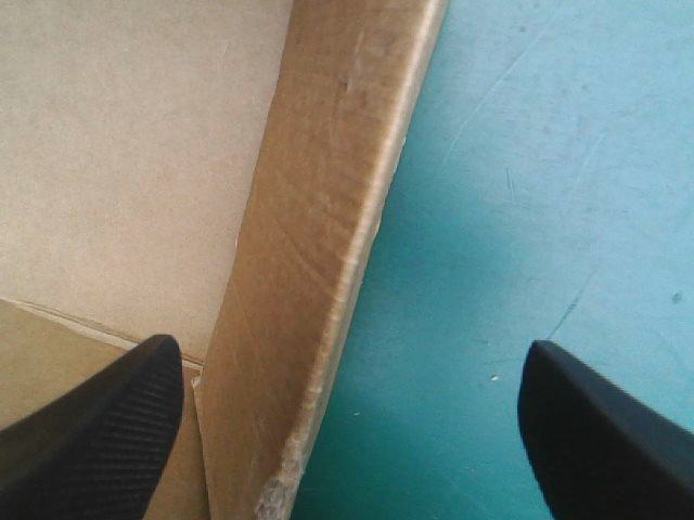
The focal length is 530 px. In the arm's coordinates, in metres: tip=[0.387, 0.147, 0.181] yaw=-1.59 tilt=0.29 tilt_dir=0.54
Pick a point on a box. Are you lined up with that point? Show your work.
Box: at (191, 143)
Spot straight below the gripper: (386, 285)
Offset right in the image: about -0.081 m
Offset up in the image: about 0.056 m
Image right, in the arm's axes = (cos(yaw), sin(yaw)) = (cos(-1.59), sin(-1.59)) = (-0.019, -1.000)
Image up, in the arm's axes = (-sin(yaw), cos(yaw)) = (1.000, -0.019)
Move = offset right * image right + offset up * image up = -0.081 * (-0.019, -1.000) + 0.056 * (1.000, -0.019) = (0.058, 0.080) m
Goal = tip + move = (0.387, 0.147) + (0.058, 0.080) = (0.445, 0.227) m
Length of the move = sqrt(0.058^2 + 0.080^2) = 0.099 m
Lined up (within 0.02 m)? 0.099 >= 0.02, so no
